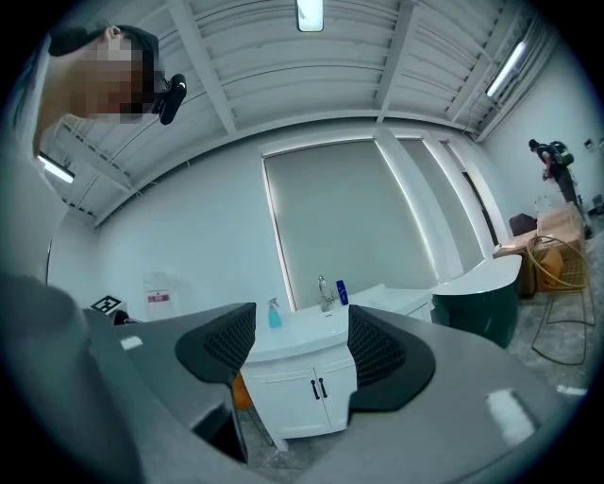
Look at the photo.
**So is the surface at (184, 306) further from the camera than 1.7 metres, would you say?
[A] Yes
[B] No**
[B]

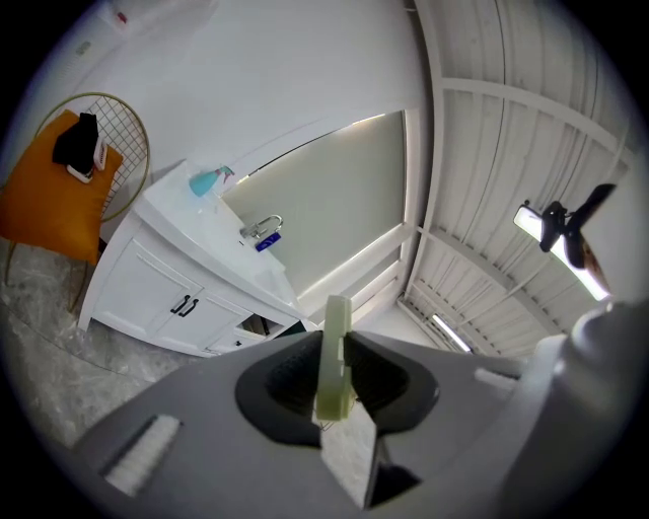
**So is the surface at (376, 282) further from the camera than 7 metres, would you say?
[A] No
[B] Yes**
[A]

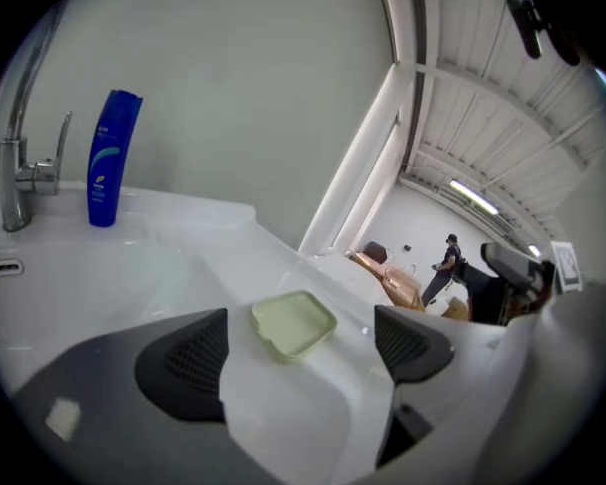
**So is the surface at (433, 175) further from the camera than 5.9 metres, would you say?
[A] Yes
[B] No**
[B]

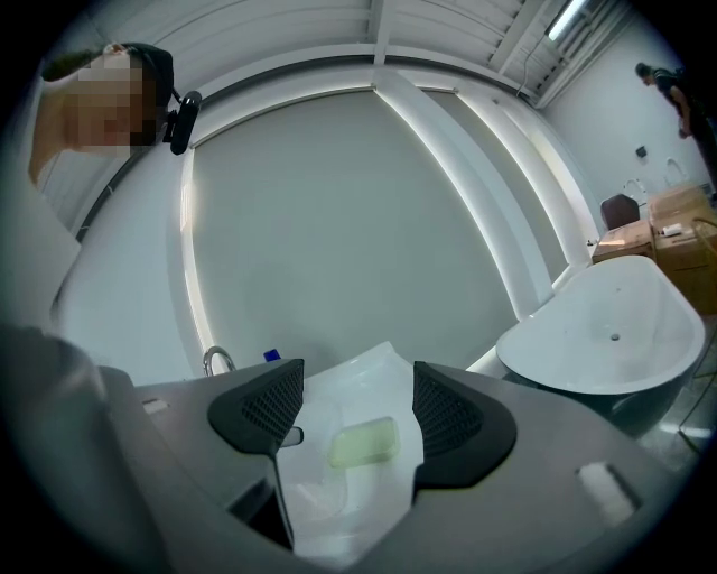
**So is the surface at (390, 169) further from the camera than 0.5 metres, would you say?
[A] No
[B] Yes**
[B]

